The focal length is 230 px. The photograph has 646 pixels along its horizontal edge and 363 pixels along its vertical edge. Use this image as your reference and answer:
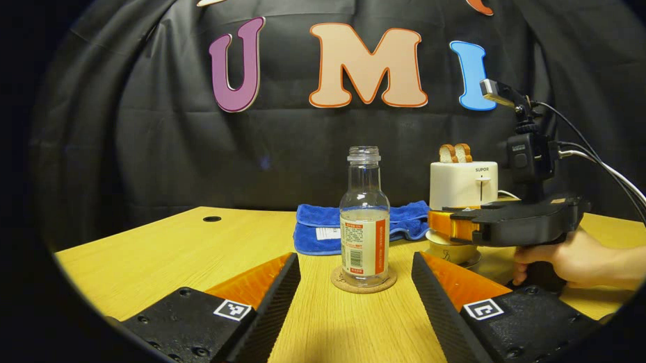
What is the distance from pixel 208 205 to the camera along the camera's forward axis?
70.5 cm

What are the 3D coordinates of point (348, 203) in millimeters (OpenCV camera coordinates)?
(30, 31, 264)

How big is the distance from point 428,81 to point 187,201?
0.940 meters

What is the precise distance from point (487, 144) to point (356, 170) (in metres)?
0.572

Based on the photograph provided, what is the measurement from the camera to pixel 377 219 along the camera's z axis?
253mm

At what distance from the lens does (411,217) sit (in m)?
0.457

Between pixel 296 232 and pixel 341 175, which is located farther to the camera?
pixel 341 175

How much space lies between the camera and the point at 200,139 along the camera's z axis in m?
0.657

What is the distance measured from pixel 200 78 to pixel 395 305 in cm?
86.9

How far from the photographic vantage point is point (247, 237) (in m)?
0.489

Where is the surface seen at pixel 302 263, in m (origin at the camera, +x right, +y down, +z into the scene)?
(-0.039, 0.165, 0.370)

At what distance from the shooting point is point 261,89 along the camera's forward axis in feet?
1.974

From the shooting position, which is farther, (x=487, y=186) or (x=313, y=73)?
(x=313, y=73)

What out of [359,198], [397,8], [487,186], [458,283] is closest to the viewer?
[458,283]

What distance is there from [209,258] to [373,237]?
315 mm

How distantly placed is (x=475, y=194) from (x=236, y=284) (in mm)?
485

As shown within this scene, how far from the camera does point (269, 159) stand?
25.89 inches

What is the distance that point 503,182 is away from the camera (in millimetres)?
550

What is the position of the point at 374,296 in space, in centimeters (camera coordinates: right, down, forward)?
(6.2, 17.8, 25.7)

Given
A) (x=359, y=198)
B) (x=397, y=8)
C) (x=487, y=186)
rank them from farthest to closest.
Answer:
(x=397, y=8)
(x=487, y=186)
(x=359, y=198)

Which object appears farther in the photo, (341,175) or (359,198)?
(341,175)

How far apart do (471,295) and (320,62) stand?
26.81 inches

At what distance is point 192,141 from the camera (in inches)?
25.95
